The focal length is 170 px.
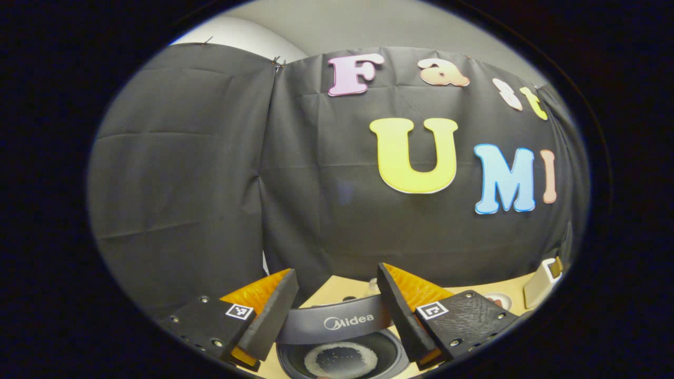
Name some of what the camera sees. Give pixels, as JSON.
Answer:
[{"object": "inner pot", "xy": [342, 359]}]

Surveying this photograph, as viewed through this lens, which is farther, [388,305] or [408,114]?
[408,114]

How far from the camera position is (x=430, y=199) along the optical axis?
0.555 meters

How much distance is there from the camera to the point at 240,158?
636mm

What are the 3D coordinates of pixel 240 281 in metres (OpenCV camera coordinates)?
(-0.407, 0.432, 0.525)

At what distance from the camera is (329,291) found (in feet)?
1.822

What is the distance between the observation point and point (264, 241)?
70.6 cm

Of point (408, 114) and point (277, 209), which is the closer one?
point (408, 114)

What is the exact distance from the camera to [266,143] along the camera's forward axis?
745 mm

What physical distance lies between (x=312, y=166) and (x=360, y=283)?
0.607 metres

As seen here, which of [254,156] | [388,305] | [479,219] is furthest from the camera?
[254,156]

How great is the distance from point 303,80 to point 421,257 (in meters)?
1.137

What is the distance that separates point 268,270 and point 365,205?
602mm

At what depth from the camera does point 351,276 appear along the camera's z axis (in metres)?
0.653

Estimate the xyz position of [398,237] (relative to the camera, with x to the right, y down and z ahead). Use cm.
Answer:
(23.6, 19.8, 59.3)

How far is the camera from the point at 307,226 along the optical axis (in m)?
0.679

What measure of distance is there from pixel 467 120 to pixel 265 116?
0.979m

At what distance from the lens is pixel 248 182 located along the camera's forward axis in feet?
2.170
